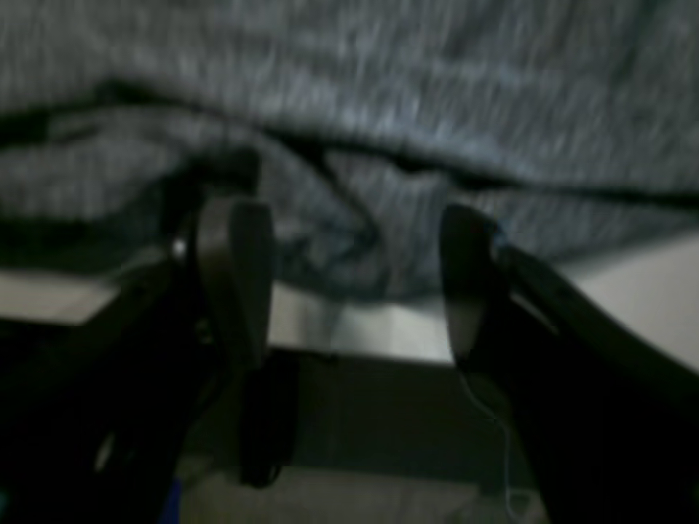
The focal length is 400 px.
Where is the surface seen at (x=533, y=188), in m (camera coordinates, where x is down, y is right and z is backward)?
(-0.024, 0.061, -0.131)

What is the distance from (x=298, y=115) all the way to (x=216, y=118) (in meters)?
0.025

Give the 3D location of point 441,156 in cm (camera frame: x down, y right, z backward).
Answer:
(-3.3, 2.9, -12.7)

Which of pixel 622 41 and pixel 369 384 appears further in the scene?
pixel 369 384

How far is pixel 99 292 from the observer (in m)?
0.138

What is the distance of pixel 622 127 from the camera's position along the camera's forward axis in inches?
5.07

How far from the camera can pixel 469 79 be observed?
132 millimetres

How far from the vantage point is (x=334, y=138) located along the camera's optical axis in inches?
4.97

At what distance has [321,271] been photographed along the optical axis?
13.7 cm

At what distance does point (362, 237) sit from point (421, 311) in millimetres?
37

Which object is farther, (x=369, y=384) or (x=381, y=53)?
(x=369, y=384)

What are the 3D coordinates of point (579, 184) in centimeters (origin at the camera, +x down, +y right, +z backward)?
(-2.5, 7.5, -12.9)

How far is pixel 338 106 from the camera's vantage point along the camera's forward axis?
0.125 metres

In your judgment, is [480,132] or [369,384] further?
[369,384]

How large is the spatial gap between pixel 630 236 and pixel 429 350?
8.1cm

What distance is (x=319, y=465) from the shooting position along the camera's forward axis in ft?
3.073

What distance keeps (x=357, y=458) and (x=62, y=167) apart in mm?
959

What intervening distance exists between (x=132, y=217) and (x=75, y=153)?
0.026 meters

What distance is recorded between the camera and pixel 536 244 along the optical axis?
0.434 ft

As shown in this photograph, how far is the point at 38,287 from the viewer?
0.460 ft

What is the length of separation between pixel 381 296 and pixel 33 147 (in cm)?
12.4
